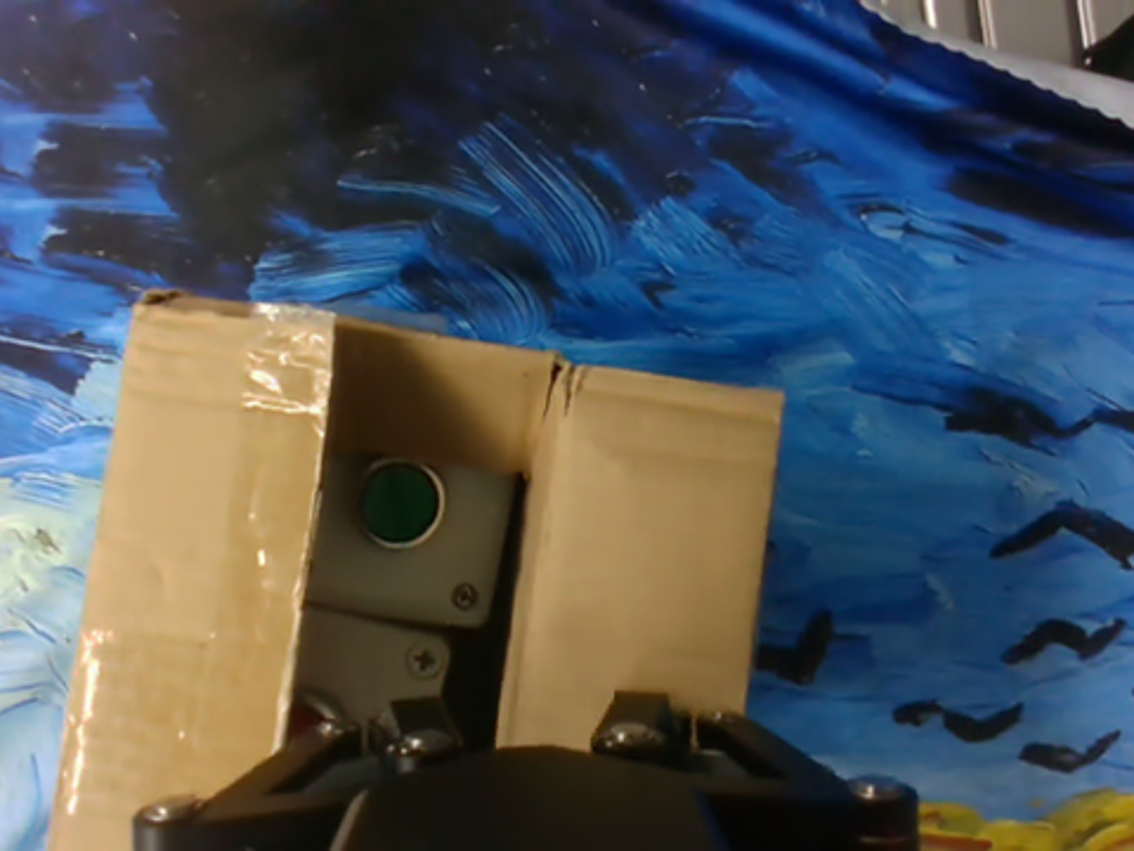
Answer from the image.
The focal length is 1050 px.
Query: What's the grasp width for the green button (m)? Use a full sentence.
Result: The green button is roughly 0.025m across.
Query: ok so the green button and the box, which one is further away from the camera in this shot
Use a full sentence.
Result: For the green button versus the box, the deeper object is the green button.
